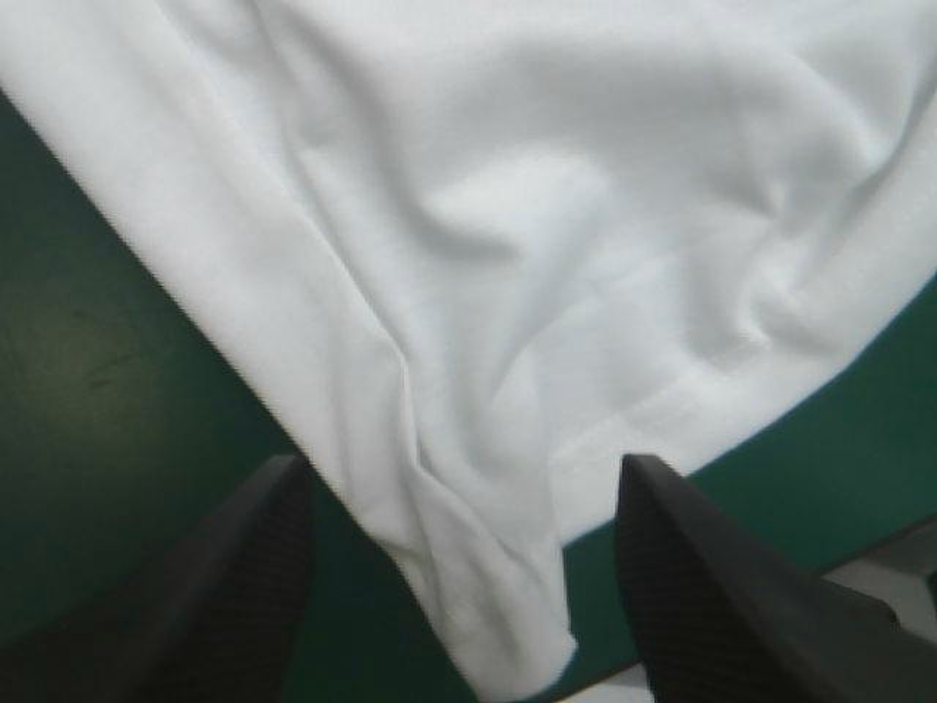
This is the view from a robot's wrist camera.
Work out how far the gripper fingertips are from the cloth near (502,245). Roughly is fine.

Around 0.06 m, I'd say.

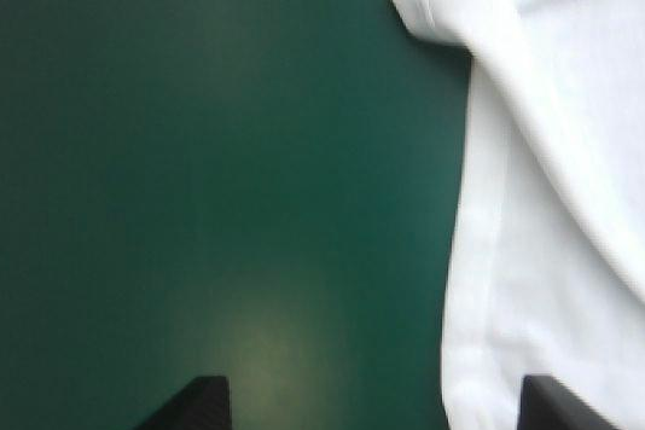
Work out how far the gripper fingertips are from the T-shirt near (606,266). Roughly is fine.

Around 0.20 m, I'd say.

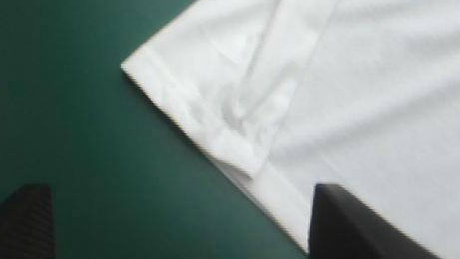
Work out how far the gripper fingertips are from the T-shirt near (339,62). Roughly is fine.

Around 0.22 m, I'd say.

